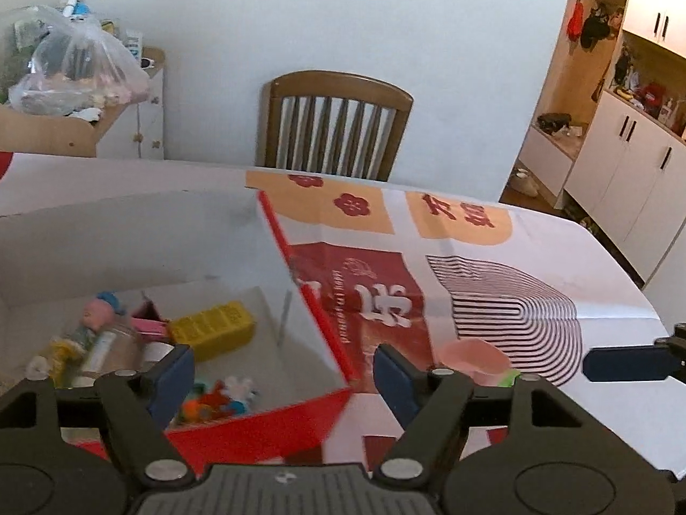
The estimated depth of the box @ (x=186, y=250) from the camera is 38.2 cm.
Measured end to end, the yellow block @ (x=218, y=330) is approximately 6.8 cm.
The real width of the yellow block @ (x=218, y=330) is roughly 4.0 cm.
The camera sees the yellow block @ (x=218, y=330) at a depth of 33.3 cm.
